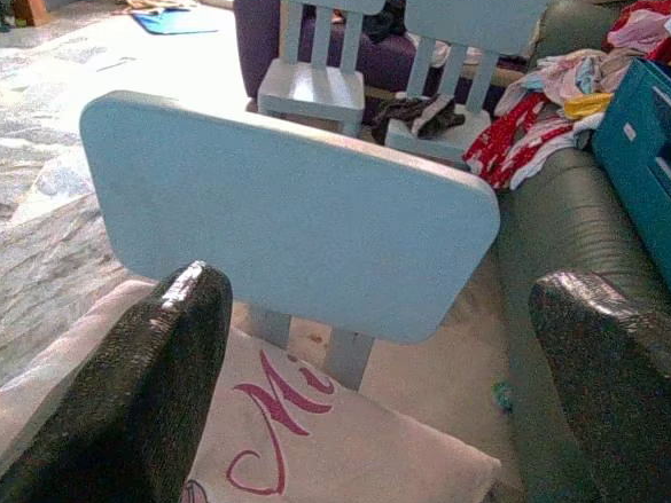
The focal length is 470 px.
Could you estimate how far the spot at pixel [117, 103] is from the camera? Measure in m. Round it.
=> 0.36
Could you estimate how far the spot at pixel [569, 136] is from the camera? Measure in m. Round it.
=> 0.94
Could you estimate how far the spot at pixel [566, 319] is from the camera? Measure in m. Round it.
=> 0.09
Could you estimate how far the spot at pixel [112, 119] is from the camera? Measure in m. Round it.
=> 0.37
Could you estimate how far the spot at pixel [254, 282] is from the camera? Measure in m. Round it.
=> 0.44
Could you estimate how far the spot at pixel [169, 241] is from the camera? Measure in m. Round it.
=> 0.43
